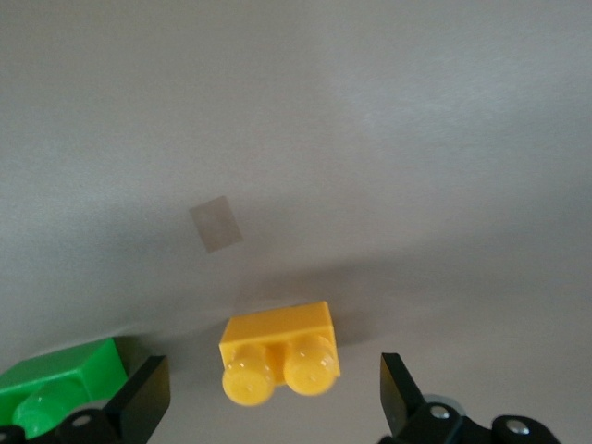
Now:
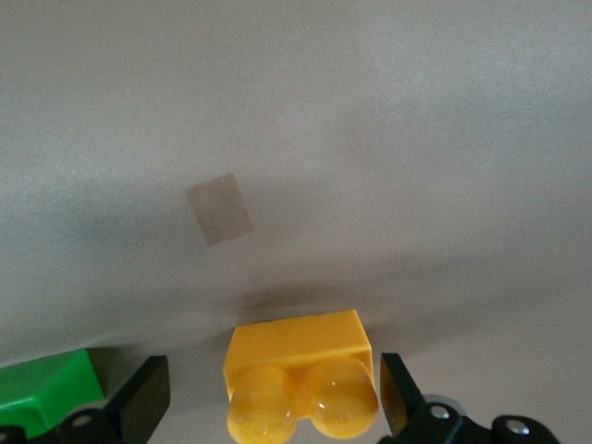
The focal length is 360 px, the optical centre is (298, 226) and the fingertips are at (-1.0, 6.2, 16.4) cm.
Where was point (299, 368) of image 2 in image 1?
[277, 343]
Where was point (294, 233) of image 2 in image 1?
[275, 241]
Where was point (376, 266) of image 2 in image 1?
[342, 266]
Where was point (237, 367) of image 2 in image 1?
[230, 344]
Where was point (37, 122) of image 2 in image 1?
[76, 161]
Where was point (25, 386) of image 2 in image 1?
[69, 363]
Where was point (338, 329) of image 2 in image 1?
[308, 315]
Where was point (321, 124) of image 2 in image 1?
[292, 156]
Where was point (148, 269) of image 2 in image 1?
[161, 272]
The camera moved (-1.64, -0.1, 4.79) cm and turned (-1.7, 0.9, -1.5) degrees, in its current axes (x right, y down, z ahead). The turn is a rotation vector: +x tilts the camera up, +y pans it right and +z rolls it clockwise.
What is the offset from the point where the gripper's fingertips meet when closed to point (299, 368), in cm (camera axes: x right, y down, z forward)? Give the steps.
Same point in image 1: (277, 343)
Lens distortion: small
Without the rotation = (277, 343) rotated by (1.7, -0.9, 1.5) degrees = (269, 331)
Disparity in y = 331 - 368 = -37 px
Pixels from centre = 331 - 226 = 105 px
Depth = (focal length * move down - pixels from centre * move ahead) / disparity = (360 * (-0.1) - 105 * 4.79) / (-37) = (-36 - 502.95) / (-37) = -538.95 / (-37) = 14.6 cm
Right of the camera = (x - centre x) * depth / focal length = (299 - 298) * 14.6 / 360 = 0.0 cm
Down from the camera = (y - centre y) * depth / focal length = (368 - 226) * 14.6 / 360 = 5.8 cm
Offset = (right, down, depth) - fingertips = (0.0, 5.8, 14.6) - (-1.0, 6.2, 16.4) = (1.0, -0.4, -1.8) cm
Between the fingers? yes
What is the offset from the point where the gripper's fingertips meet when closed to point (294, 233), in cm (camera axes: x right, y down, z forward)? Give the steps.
Same point in image 1: (275, 241)
Lens distortion: small
Without the rotation = (275, 241) rotated by (1.7, -0.9, 1.5) degrees = (269, 230)
Disparity in x = 269 - 294 = -25 px
Pixels from centre = 269 - 298 = -29 px
Depth = (focal length * move right - pixels from centre * move ahead) / disparity = (360 * (-1.64) - (-29) * 4.79) / (-25) = (-590.4 - (-138.91)) / (-25) = -451.49 / (-25) = 18.1 cm
Right of the camera = (x - centre x) * depth / focal length = (294 - 298) * 18.1 / 360 = -0.2 cm
Down from the camera = (y - centre y) * depth / focal length = (233 - 226) * 18.1 / 360 = 0.4 cm
Offset = (right, down, depth) - fingertips = (-0.2, 0.4, 18.1) - (-1.0, 6.2, 16.4) = (0.8, -5.8, 1.7) cm
Between the fingers? no
